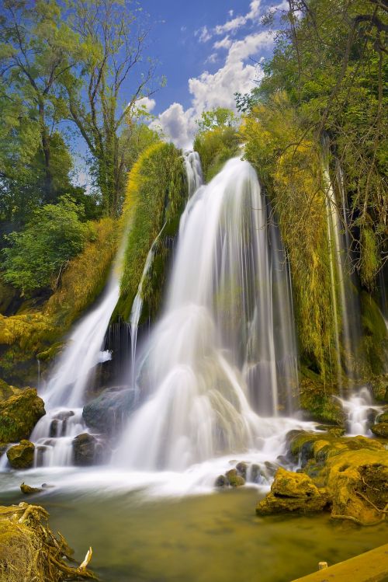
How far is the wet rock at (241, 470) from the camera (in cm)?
560.9
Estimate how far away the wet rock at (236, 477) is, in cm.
536.3
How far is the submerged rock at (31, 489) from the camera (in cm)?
545.7
